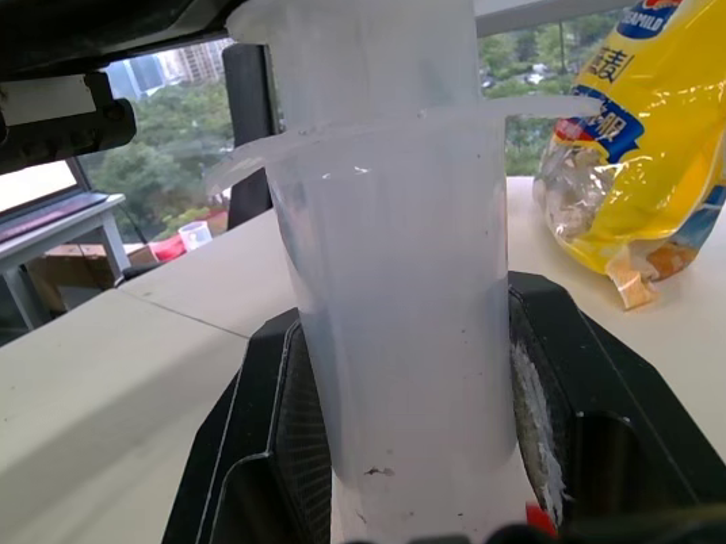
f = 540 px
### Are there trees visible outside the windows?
Yes, there are.

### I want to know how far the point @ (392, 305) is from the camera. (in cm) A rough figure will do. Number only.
7

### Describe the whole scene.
A translucent plastic piece sits between the black jaws of a gripper over a pale table. A yellow bag with blue and red printing lies on the right, and a desk with a screen on it is on the left. Trees and tall buildings are visible through the windows.

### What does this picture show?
A black gripper holds a translucent white plastic piece with a flared rim above a pale tabletop, with a yellow snack bag nearby and windows behind.

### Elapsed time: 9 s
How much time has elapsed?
9 s

